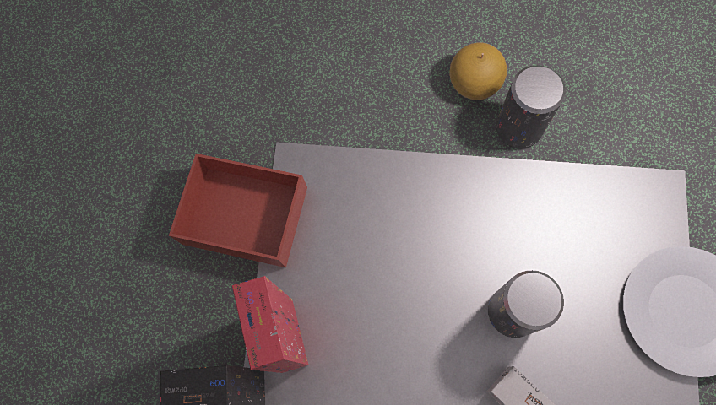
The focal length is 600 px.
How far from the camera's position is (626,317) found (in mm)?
752

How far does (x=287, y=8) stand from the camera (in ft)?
3.054

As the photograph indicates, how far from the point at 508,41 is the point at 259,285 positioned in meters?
0.535

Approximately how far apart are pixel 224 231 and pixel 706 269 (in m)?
0.635

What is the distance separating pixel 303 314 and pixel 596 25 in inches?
23.67

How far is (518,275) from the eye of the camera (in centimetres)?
67.0

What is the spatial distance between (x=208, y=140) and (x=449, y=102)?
354 mm

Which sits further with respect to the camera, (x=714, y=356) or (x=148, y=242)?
(x=148, y=242)

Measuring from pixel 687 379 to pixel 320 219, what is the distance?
1.660ft

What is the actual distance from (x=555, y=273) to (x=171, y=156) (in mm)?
558

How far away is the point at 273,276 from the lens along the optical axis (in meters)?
0.807

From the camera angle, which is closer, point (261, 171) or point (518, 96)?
point (518, 96)

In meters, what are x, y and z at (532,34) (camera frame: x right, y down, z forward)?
(0.260, -0.251, 0.895)

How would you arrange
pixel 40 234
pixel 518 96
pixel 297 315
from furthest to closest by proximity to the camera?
pixel 40 234 → pixel 297 315 → pixel 518 96

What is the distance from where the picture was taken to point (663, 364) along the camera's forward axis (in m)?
0.734

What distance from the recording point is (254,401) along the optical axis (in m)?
0.702

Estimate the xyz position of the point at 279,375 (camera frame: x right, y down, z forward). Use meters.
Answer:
(-0.101, 0.222, 0.769)

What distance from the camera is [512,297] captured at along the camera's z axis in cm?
66.2

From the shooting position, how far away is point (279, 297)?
2.235 ft

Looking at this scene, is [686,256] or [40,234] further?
[40,234]

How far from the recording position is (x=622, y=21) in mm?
893

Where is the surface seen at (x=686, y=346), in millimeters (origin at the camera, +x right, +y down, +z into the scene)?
(410, 180, 749)

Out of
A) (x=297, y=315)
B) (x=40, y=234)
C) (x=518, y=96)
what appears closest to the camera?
(x=518, y=96)
